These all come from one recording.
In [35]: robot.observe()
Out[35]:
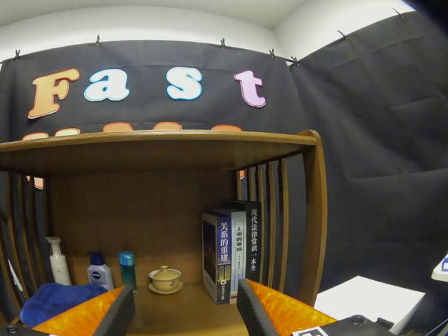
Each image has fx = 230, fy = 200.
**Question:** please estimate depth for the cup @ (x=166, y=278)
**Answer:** 462 mm

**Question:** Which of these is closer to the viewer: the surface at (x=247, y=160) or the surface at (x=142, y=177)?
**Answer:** the surface at (x=247, y=160)

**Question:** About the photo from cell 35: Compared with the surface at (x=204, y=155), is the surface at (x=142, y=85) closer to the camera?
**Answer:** nope

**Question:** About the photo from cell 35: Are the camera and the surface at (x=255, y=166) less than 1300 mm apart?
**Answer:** yep

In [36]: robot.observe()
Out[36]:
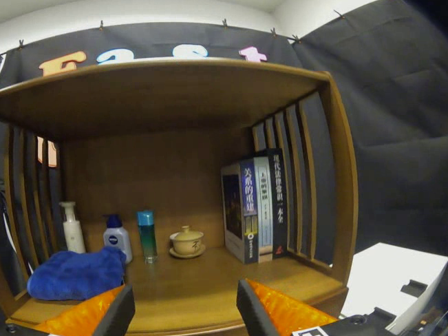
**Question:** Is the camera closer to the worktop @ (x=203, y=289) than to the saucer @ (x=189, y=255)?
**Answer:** yep

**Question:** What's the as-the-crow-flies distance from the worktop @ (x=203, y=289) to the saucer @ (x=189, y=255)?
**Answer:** 163 mm

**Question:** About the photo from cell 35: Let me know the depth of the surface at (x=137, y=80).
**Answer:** 1016 mm

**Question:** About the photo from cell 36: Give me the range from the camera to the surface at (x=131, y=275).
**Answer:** 376 mm

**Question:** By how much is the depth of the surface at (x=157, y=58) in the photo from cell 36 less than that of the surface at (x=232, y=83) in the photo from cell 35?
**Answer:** 993 mm

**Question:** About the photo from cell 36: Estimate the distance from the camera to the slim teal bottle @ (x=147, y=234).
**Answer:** 463 mm

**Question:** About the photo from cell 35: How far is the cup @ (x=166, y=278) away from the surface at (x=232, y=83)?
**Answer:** 1183 mm

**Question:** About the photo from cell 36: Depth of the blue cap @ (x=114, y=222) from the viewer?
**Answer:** 449 mm

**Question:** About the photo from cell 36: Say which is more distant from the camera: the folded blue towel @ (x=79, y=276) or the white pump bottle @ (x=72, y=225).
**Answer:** the white pump bottle

